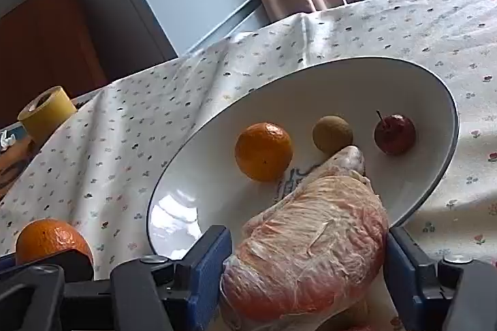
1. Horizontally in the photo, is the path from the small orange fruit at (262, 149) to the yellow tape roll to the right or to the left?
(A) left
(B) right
A
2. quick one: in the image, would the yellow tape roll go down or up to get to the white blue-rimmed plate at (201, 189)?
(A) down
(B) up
A
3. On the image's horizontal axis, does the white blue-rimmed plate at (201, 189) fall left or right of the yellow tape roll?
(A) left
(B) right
B
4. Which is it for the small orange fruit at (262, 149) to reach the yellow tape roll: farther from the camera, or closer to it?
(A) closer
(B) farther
B
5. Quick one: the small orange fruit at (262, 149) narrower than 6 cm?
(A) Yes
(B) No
A
